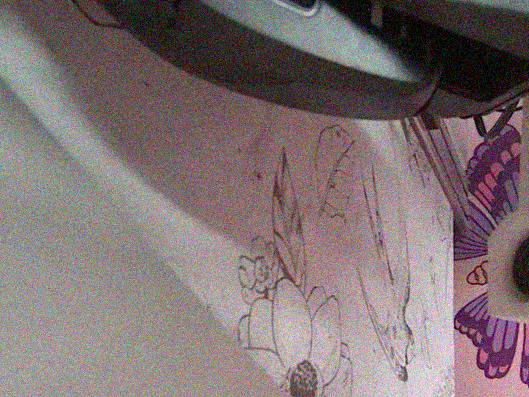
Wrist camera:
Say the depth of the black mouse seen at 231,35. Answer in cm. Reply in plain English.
11.4 cm from the camera.
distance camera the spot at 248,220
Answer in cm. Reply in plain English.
It's about 17.0 cm away.
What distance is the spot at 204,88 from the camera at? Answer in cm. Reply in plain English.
The spot at 204,88 sits about 15.6 cm away.
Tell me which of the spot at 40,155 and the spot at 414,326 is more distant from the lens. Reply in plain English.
The spot at 414,326 is the more distant one.
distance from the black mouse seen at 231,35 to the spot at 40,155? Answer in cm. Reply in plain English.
Best guess: 4.3 cm.
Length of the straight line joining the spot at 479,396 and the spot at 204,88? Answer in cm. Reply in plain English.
Close to 50.4 cm.
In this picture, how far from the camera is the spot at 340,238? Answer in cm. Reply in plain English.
23.6 cm or so.
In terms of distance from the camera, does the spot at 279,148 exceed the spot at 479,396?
No
